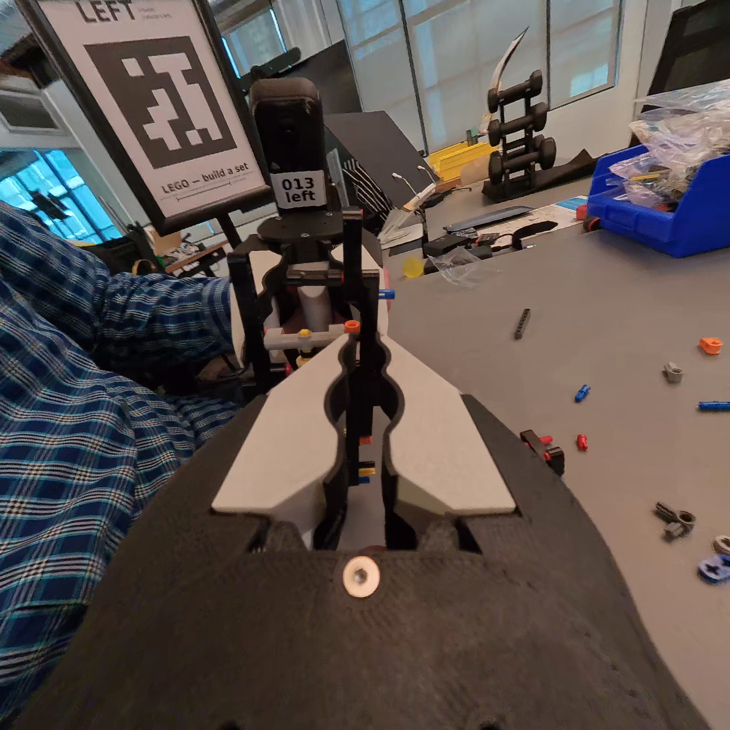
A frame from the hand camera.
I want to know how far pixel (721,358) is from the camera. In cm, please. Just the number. 23
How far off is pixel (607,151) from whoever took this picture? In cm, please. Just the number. 394
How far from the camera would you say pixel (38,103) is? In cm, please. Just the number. 383
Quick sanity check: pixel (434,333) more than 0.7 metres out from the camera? no
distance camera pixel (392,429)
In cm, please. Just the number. 8
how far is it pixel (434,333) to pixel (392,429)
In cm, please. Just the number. 33
